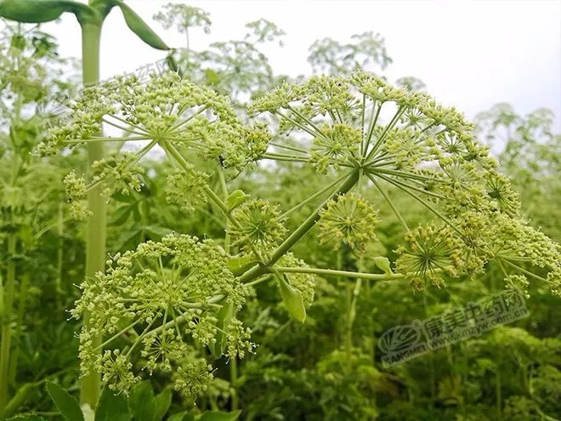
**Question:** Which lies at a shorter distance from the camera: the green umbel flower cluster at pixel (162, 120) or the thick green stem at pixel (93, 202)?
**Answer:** The green umbel flower cluster.

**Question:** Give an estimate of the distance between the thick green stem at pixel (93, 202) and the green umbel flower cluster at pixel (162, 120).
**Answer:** Roughly 15.9 centimetres.

